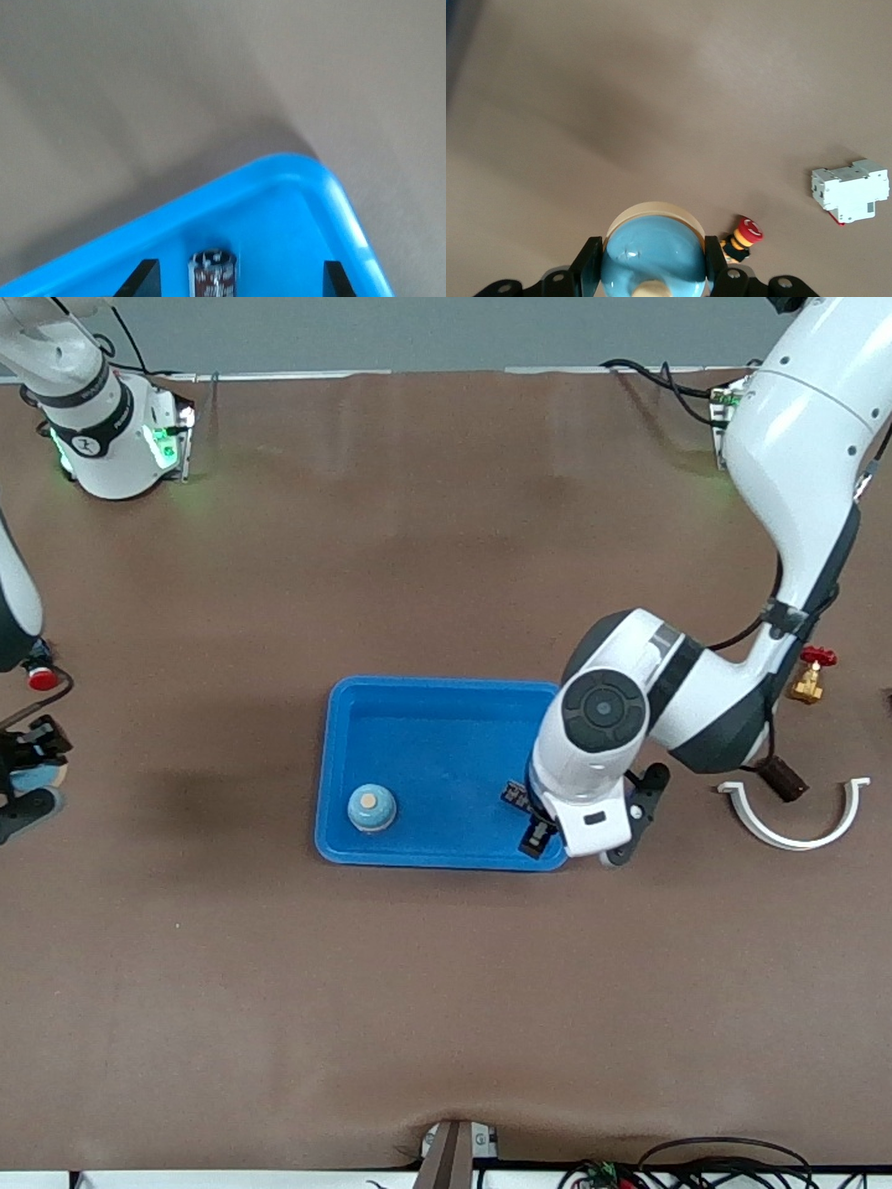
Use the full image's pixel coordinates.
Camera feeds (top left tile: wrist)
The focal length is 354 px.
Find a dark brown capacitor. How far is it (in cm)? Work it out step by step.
Location: (213, 292)
Edge pixels: (190, 293), (236, 293)
Apparent size = 236 − 190 = 46 px
Real size ≈ 2.7 cm
Distance from the camera = focal length × real size / apparent size = 354 × 2.7 / 46 = 20.8 cm
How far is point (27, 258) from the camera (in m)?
0.239
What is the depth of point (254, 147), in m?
0.222
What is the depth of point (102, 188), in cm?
22.9
